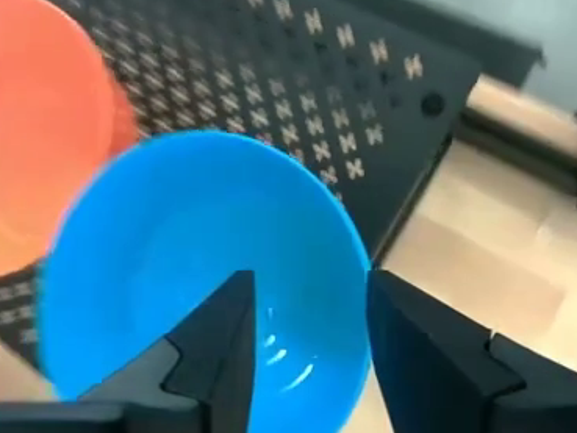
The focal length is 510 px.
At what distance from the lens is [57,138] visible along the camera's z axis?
0.239m

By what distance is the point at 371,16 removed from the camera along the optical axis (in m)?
0.215

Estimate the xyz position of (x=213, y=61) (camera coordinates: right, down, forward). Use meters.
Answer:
(-0.034, -0.071, 0.231)

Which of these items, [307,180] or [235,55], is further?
[235,55]

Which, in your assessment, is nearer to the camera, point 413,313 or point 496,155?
point 413,313

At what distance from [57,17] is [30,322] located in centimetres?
14.1

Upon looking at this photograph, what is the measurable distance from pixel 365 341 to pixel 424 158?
0.275ft

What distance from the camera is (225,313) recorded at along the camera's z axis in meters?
0.082

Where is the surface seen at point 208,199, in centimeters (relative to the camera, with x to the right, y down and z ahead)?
(-3.1, -0.7, 19.5)

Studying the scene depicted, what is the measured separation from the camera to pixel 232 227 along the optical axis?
0.199 meters

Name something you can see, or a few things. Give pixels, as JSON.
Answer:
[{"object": "blue bowl", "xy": [199, 293]}]

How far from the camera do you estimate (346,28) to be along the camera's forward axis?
8.54 inches

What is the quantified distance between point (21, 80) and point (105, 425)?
0.251 m

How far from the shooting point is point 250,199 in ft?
0.628

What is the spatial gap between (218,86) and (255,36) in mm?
28

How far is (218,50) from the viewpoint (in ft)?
0.758

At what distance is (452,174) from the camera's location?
33.2cm

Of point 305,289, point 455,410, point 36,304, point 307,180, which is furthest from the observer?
point 36,304
